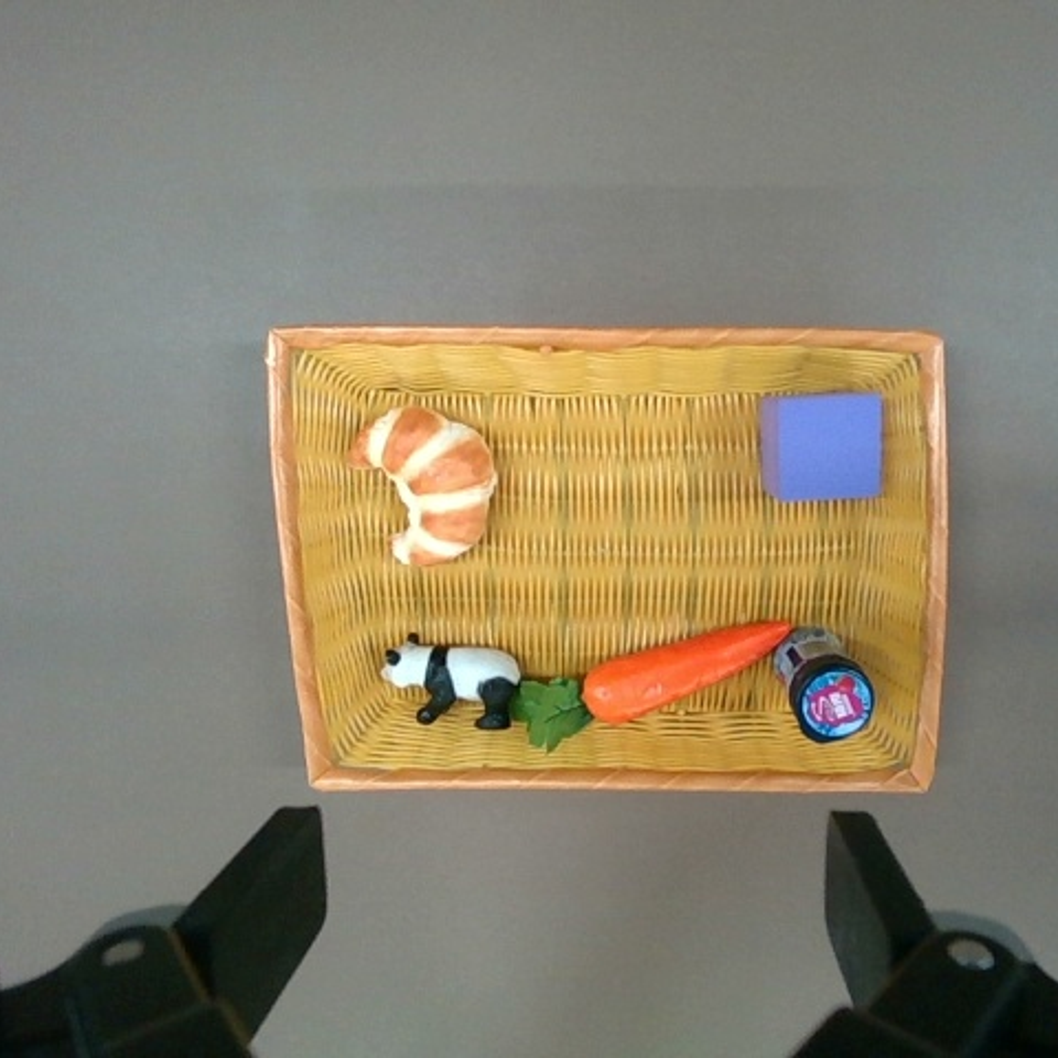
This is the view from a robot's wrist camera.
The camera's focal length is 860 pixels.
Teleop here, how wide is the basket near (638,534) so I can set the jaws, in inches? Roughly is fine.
~11 inches
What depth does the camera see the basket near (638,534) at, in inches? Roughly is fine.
~22 inches
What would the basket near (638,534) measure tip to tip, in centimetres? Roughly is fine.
~39 centimetres
